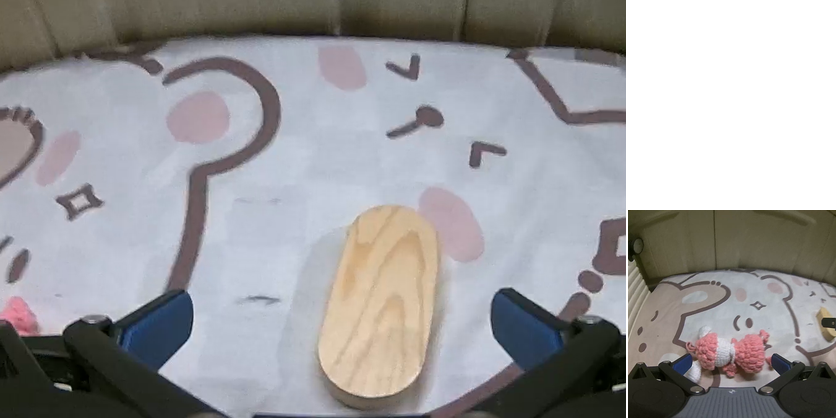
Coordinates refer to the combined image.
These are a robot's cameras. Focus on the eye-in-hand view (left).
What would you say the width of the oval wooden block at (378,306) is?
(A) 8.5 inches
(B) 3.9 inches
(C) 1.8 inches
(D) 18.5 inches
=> (C)
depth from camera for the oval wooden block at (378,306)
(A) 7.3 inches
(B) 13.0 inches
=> (A)
